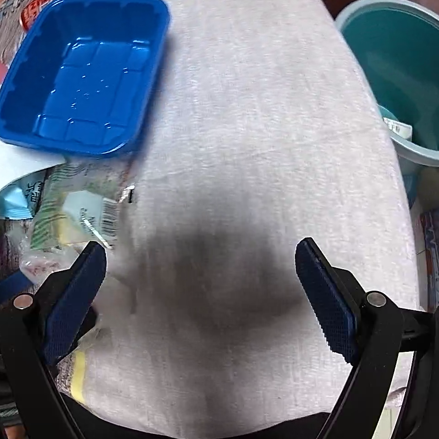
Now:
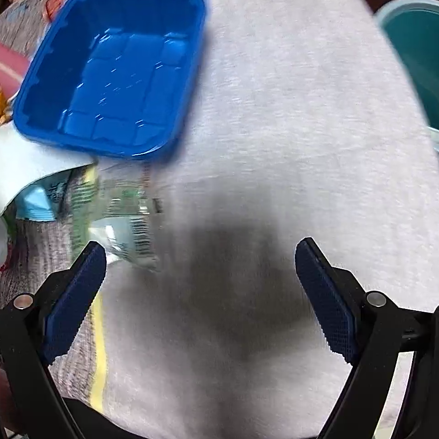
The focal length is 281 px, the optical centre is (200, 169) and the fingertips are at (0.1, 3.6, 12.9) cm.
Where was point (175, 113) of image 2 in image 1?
[136, 115]
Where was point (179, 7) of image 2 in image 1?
[143, 16]
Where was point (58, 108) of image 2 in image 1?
[33, 113]
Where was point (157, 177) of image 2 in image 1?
[122, 174]
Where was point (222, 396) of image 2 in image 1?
[205, 386]
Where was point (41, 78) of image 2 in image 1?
[17, 85]
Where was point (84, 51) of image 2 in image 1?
[57, 58]
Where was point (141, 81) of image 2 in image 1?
[109, 85]
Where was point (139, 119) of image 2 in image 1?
[107, 121]
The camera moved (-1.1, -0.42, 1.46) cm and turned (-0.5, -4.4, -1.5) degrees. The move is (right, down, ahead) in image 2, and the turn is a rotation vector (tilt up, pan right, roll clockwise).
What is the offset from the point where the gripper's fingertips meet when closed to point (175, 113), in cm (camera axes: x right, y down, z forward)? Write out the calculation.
Same point in image 1: (136, 115)
Lens distortion: too large to triangulate
Depth ≈ 16.1 cm
Right of the camera = (x − centre x) × depth ÷ focal length = (175 − 200) × 16.1 ÷ 281 = -1.4 cm
Down from the camera = (y − centre y) × depth ÷ focal length = (113 − 169) × 16.1 ÷ 281 = -3.2 cm
From the fingertips = (right, down, depth) − fingertips = (-1.4, -3.2, 16.1) − (0.1, 3.6, 12.9) = (-1.5, -6.8, 3.2) cm
Between the fingers? no
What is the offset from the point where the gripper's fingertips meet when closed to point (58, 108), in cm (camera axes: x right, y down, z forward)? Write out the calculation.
Same point in image 1: (33, 113)
Lens distortion: too large to triangulate
Depth ≈ 20.8 cm
Right of the camera ≈ -11.8 cm
Down from the camera ≈ -5.0 cm
From the fingertips = (right, down, depth) − fingertips = (-11.8, -5.0, 20.8) − (0.1, 3.6, 12.9) = (-11.9, -8.6, 7.9) cm
Between the fingers? no
